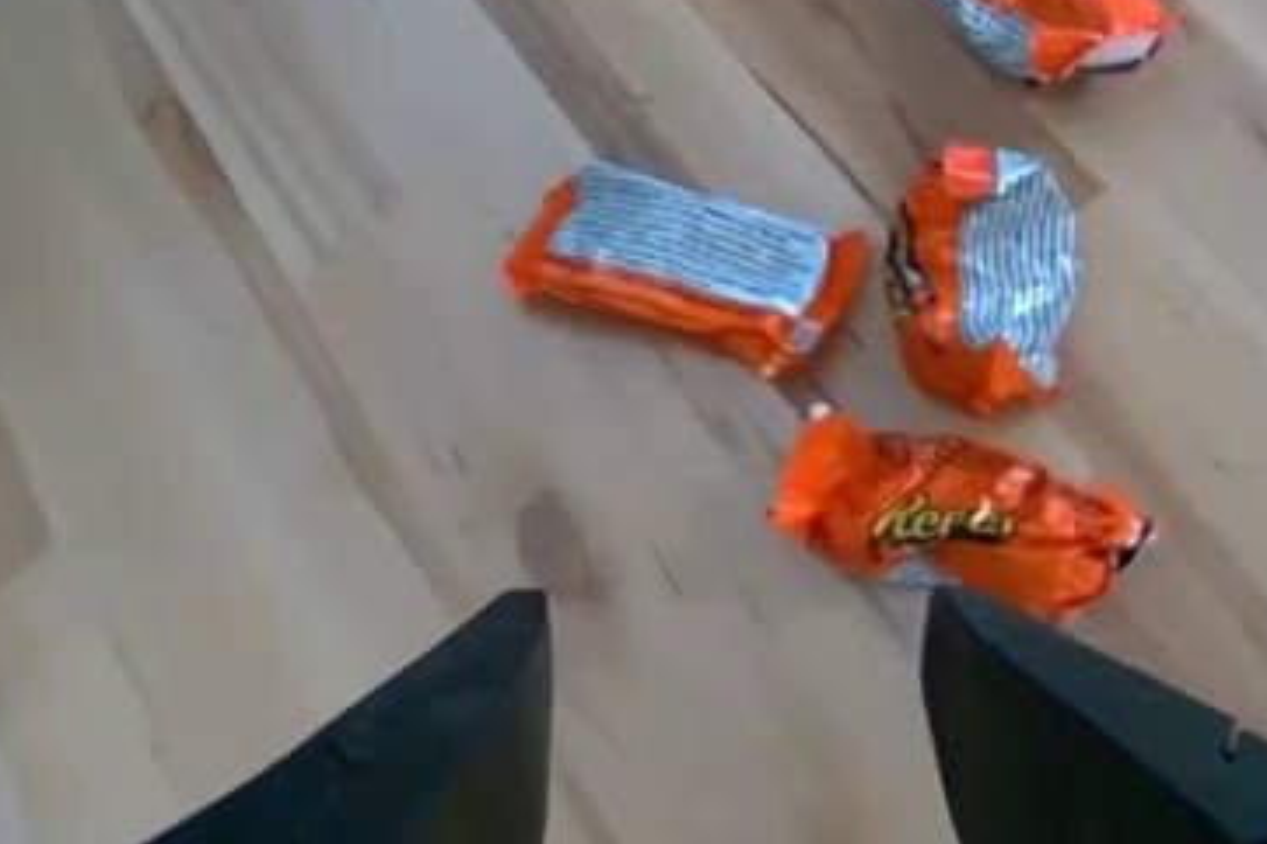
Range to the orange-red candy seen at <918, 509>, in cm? Approximately 23.4 cm.
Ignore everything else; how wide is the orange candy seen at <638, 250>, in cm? 3.3 cm
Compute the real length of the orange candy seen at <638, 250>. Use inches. I make the orange candy seen at <638, 250> about 3.2 in.
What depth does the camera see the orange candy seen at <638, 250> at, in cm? Maybe 27.3 cm.
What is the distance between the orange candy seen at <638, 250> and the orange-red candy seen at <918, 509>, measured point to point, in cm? About 9.2 cm, straight-line.
